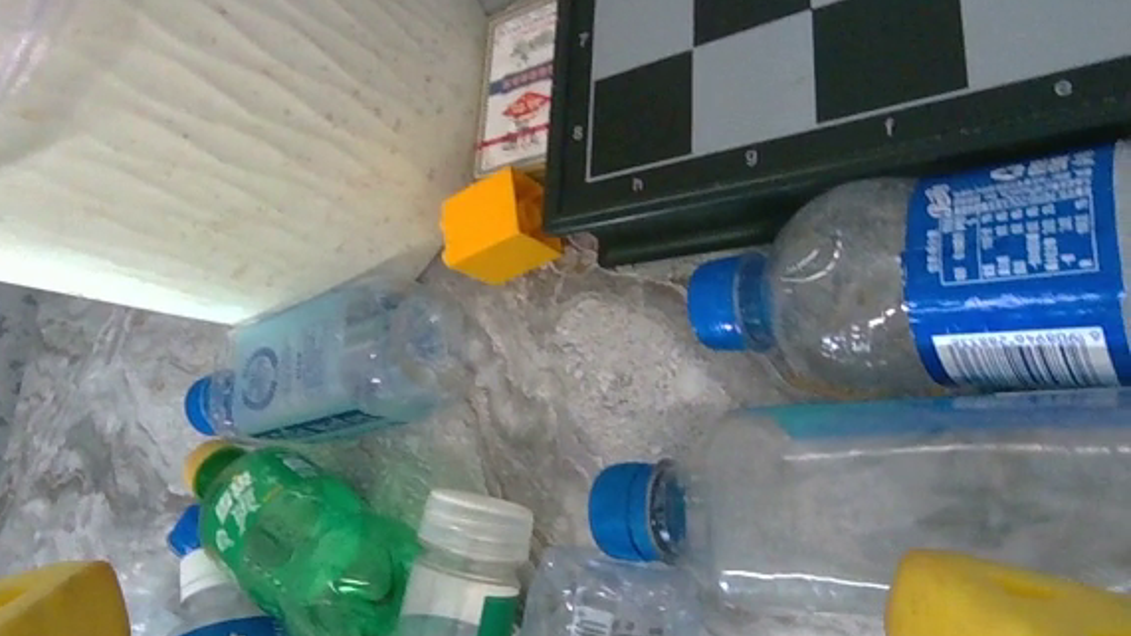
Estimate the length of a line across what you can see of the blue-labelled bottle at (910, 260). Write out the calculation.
Physical span ≈ 5.4 cm
Endpoints: (907, 180), (916, 392)
Span in the image = √((916 - 907)² + (392 - 180)²) = 212 px
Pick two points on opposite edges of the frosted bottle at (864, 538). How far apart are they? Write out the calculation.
Physical span ≈ 4.9 cm
Endpoints: (857, 404), (869, 612)
Span in the image = √((869 - 857)² + (612 - 404)²) = 208 px
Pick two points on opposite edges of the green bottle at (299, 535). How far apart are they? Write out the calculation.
Physical span ≈ 5.7 cm
Endpoints: (244, 587), (350, 489)
Span in the image = √((350 - 244)² + (587 - 489)²) = 144 px
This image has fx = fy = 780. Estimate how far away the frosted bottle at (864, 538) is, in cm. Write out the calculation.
Distance from the camera = focal length × physical span / span in the image = 780 × 4.9 / 208 = 18.4 cm
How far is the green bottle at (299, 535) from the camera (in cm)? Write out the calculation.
Distance from the camera = focal length × physical span / span in the image = 780 × 5.7 / 144 = 30.9 cm
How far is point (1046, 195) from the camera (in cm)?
16.9
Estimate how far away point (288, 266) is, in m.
0.331
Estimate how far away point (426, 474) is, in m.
0.343
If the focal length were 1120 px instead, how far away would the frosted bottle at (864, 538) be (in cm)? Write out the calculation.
Distance from the camera = focal length × physical span / span in the image = 1120 × 4.9 / 208 = 26.4 cm
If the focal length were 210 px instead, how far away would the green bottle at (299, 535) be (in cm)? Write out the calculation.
Distance from the camera = focal length × physical span / span in the image = 210 × 5.7 / 144 = 8.3 cm
